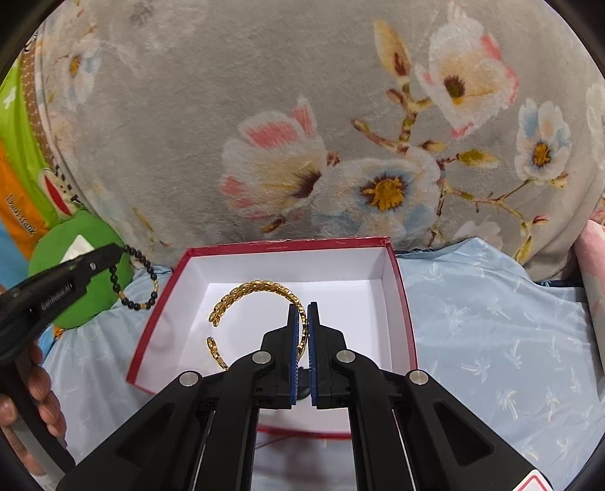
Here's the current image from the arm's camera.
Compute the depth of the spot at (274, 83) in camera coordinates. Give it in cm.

22.9 cm

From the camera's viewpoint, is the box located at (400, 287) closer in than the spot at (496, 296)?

yes

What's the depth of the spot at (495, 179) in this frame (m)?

0.272 m

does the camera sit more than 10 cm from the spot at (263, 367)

no

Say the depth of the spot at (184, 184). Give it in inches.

13.9 in

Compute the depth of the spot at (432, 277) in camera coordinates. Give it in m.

0.350 m

